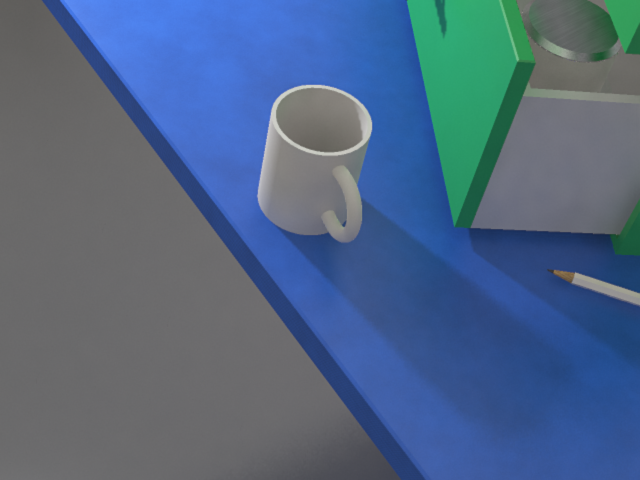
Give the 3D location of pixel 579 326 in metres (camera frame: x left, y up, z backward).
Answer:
(-0.179, -0.060, -0.758)

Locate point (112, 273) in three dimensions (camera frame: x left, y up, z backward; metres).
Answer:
(0.304, -0.049, -1.609)

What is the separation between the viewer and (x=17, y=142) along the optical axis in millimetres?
1747

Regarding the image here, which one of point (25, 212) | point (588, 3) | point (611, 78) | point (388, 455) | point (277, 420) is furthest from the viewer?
point (25, 212)

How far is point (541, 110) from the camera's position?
2.321 feet

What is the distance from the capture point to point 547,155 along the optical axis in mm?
740

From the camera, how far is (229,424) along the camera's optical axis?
1476mm

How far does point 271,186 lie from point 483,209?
15.2cm

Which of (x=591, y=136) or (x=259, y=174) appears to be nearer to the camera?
(x=591, y=136)

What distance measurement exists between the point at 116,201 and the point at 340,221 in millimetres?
980

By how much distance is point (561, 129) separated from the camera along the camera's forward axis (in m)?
0.722

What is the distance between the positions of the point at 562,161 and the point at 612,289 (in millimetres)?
101

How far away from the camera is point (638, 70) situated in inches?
34.24

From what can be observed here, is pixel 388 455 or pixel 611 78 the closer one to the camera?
pixel 388 455

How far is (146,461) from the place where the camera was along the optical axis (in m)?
1.421

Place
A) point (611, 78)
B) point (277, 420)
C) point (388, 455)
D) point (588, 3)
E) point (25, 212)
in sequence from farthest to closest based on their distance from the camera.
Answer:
point (25, 212), point (277, 420), point (611, 78), point (588, 3), point (388, 455)

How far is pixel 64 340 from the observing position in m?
1.521

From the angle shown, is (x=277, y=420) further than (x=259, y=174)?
Yes

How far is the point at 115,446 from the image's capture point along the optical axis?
142.8 cm

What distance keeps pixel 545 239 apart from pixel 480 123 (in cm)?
11.9

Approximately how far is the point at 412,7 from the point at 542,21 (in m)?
0.181

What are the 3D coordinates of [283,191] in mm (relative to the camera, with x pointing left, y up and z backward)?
(25, 33, -748)

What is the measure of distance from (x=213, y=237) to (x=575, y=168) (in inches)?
39.04
